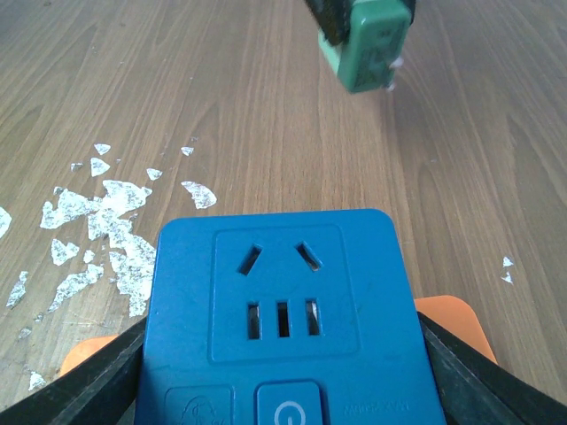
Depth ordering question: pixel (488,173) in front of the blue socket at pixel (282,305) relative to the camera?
no
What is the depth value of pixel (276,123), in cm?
approx. 24.7 centimeters
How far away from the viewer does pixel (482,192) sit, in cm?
approx. 21.0 centimeters
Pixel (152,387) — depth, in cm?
approx. 6.7 centimeters
